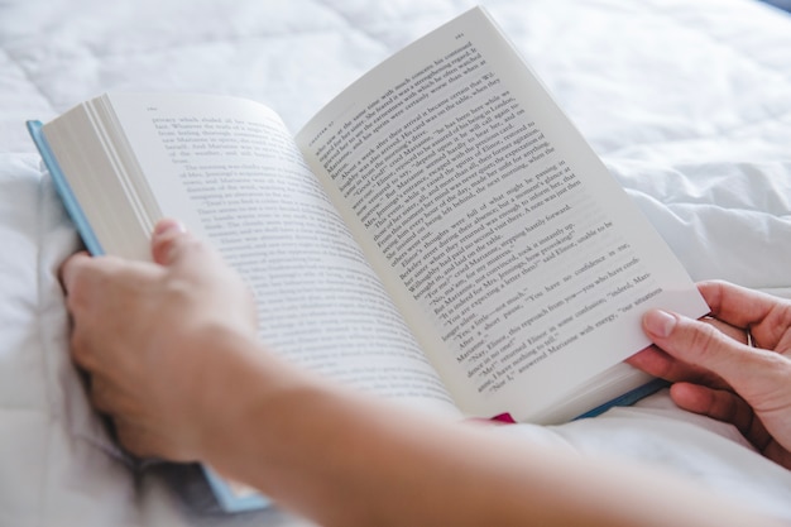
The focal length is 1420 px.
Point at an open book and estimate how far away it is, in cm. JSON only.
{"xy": [399, 226], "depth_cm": 57.5}
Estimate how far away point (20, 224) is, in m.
0.537
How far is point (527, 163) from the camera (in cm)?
58.2
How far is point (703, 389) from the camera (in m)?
0.552
